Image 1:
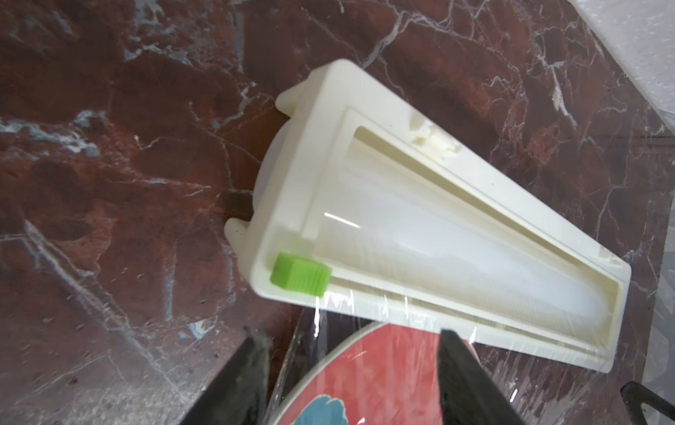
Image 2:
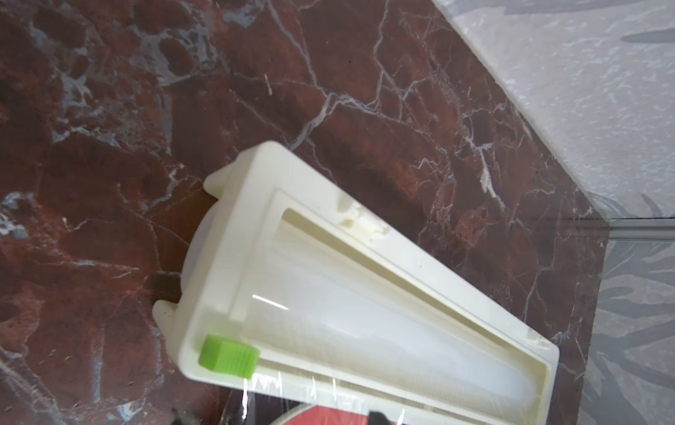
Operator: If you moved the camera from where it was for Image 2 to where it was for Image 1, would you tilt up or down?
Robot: down
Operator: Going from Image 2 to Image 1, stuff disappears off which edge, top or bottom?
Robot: top
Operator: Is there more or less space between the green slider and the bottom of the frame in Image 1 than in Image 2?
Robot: more
